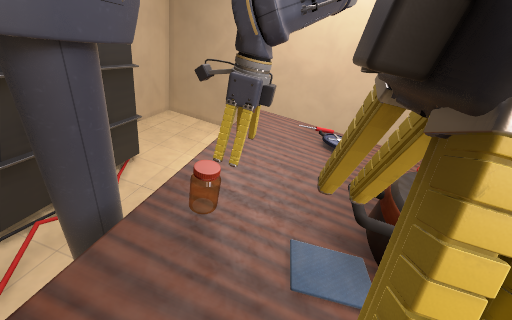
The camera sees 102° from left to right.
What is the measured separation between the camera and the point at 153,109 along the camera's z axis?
8.669ft

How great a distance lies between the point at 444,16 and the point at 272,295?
1.436 ft

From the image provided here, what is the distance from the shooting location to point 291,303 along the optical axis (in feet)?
1.25

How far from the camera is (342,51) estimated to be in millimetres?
2124

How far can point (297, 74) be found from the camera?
7.634ft

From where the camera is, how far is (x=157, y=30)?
90.40 inches

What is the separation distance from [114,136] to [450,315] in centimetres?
182.7

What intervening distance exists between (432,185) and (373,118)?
0.231 feet

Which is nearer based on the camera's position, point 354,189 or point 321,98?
point 354,189

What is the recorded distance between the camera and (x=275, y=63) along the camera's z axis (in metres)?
2.33

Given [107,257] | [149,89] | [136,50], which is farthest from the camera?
[149,89]

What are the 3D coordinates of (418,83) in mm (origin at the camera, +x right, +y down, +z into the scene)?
(59, -28, 76)

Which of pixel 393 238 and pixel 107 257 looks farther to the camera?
pixel 107 257

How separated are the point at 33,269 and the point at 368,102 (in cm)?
149.9

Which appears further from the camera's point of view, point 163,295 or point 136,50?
point 136,50

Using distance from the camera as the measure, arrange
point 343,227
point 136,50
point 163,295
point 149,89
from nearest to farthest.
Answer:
point 163,295
point 343,227
point 136,50
point 149,89

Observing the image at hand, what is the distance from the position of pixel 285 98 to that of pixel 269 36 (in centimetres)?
226.5

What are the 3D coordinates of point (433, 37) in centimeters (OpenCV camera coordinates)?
(5.5, -3.8, 6.4)

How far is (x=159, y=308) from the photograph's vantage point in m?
0.33

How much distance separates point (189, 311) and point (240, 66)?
1.334 ft

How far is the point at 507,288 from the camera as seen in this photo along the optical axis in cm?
6.1

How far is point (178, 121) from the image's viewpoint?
2695 mm

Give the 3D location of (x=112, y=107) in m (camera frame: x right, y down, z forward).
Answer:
(-0.982, -0.359, 1.417)
